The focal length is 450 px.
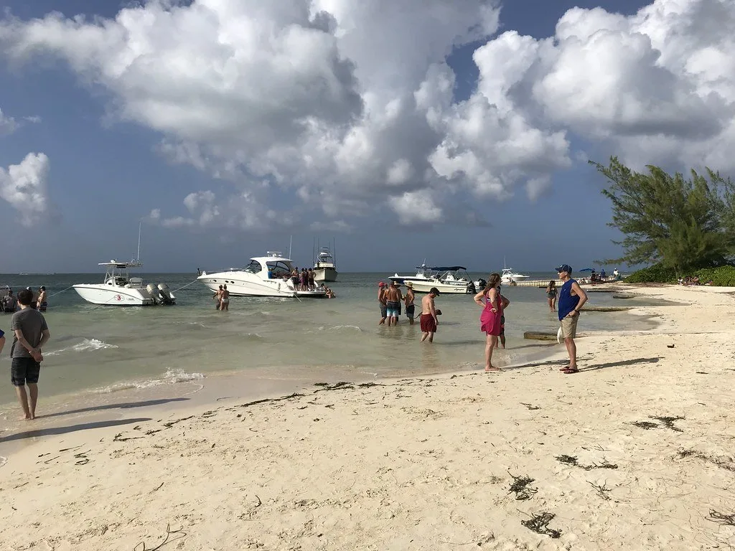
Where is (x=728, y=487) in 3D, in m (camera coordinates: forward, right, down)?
(2.96, 2.38, 1.40)

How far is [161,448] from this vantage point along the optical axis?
459cm

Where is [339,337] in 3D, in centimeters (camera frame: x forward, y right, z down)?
(1416, -87, 196)

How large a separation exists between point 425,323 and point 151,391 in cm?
731

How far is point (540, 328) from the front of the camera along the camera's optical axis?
1619cm

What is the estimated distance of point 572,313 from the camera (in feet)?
23.6

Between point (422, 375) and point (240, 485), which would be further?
point (422, 375)

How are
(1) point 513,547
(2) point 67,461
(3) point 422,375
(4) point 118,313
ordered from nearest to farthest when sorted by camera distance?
1. (1) point 513,547
2. (2) point 67,461
3. (3) point 422,375
4. (4) point 118,313

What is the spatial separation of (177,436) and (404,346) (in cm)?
785

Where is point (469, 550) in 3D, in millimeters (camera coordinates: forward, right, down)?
(2545, 576, 1560)

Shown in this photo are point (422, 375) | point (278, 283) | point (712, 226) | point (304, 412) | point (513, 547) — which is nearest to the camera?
point (513, 547)

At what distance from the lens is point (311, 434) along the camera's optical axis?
4.72 metres

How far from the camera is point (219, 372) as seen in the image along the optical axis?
30.6ft

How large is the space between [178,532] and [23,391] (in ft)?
15.3

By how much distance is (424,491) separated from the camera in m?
3.24

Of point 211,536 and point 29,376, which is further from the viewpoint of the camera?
point 29,376

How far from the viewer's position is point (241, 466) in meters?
3.93

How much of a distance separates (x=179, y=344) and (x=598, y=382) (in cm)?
1117

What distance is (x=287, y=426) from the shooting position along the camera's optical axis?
508 cm

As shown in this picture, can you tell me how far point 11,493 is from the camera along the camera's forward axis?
377 centimetres

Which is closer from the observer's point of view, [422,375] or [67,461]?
[67,461]

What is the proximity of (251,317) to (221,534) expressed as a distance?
18.9 meters

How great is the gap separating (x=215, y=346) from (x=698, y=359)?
36.6ft
